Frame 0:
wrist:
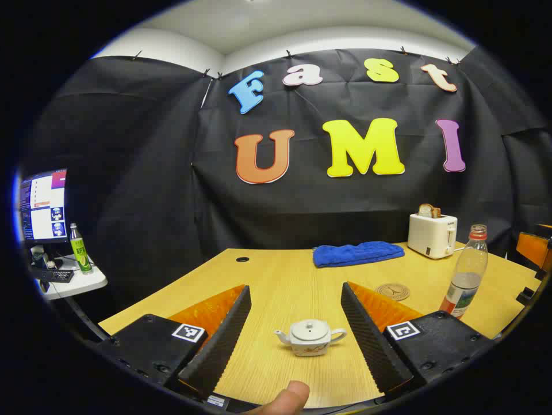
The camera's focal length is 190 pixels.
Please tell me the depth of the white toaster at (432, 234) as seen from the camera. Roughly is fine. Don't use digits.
Forty-four centimetres.
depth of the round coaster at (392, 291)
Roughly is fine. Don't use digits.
Thirty-two centimetres.
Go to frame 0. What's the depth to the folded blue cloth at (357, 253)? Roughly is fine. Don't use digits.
Fifty-six centimetres.
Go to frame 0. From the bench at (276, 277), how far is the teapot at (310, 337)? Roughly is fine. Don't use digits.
Thirty-four centimetres.
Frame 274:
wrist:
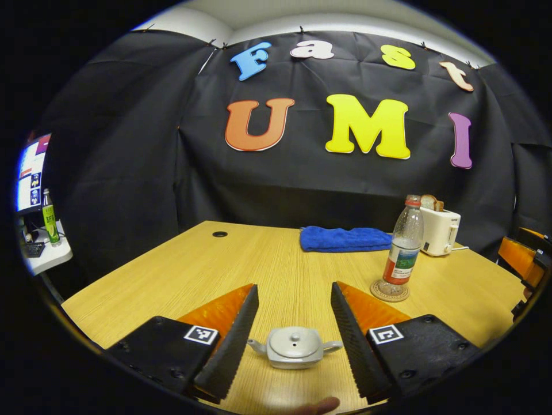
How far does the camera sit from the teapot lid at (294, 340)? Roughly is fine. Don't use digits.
Fourteen centimetres.
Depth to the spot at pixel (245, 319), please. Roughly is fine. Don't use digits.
Ten centimetres.
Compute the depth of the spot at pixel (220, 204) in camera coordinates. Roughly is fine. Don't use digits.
Seventy-eight centimetres.
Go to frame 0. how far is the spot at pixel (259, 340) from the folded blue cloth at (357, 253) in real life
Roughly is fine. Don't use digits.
Forty-five centimetres.
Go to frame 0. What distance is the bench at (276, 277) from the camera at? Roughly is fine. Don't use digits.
Fifty-one centimetres.
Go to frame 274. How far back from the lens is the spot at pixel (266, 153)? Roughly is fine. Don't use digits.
Seventy centimetres.
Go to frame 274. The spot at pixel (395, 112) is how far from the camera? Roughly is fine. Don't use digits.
Fifty-four centimetres.
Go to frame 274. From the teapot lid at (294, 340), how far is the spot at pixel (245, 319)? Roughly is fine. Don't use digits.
Nine centimetres.
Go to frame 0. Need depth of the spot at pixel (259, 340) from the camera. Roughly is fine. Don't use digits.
Twenty-four centimetres.
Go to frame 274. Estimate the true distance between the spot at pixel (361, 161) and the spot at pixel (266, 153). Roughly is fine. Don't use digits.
Thirty-seven centimetres.
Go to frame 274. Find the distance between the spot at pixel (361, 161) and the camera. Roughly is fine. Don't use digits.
Sixty-two centimetres.
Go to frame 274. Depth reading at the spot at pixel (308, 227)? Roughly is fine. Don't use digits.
Sixty-five centimetres.
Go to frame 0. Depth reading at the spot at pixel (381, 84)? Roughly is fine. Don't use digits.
Sixty-two centimetres.
